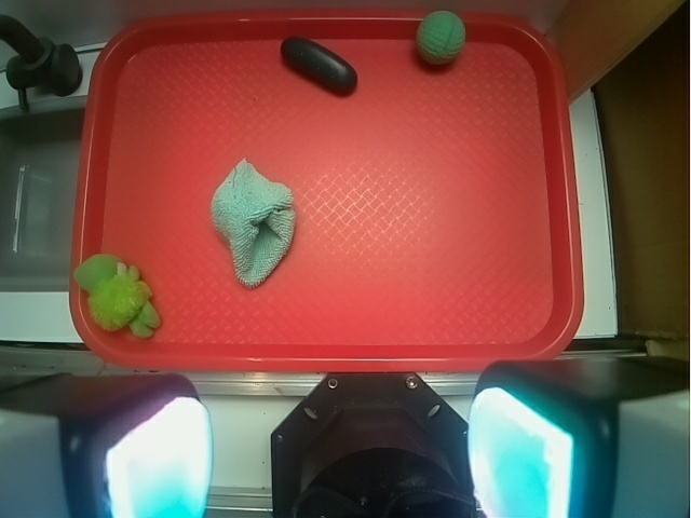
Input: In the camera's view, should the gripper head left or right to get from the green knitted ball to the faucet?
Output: Left.
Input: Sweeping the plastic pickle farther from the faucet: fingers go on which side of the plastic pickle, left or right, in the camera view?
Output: Left.
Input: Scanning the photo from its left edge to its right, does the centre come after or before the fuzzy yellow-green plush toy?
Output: After.
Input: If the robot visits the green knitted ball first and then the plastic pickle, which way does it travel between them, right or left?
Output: Left.
